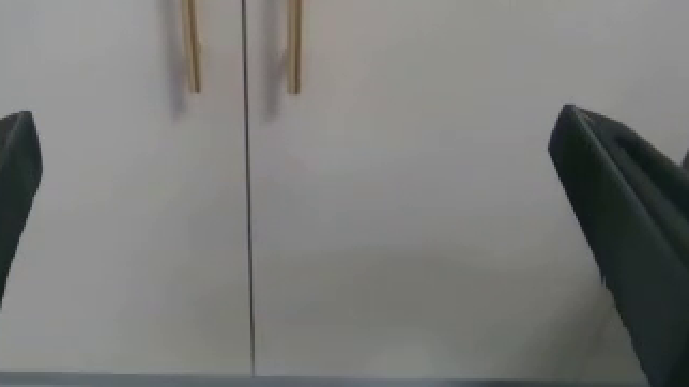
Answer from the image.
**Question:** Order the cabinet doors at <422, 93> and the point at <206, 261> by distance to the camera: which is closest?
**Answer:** the cabinet doors at <422, 93>

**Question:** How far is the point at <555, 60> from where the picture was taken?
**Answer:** roughly 0.59 m

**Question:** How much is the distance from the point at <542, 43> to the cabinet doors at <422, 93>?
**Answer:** roughly 0.10 m

